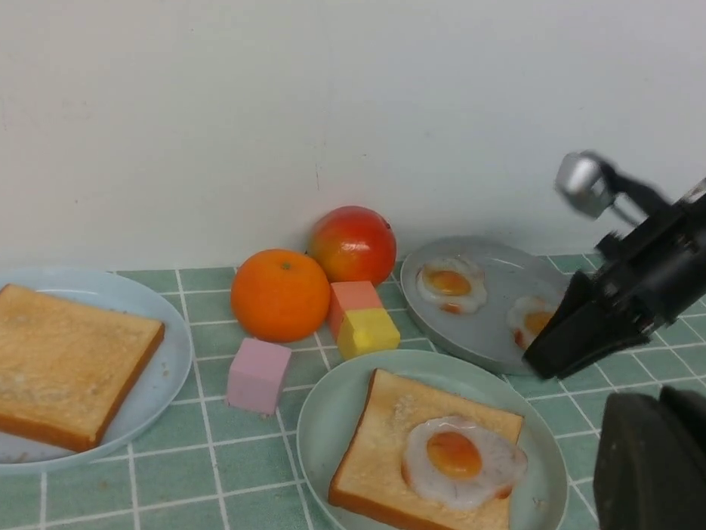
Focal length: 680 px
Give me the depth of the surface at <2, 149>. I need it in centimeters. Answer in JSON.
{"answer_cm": 49}
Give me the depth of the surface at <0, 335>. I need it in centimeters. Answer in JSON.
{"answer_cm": 45}
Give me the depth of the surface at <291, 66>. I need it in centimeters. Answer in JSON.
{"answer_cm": 51}
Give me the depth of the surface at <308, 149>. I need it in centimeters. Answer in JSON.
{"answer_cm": 56}
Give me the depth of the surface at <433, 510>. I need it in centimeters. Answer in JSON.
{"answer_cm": 39}
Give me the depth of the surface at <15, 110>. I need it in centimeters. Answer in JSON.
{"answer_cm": 47}
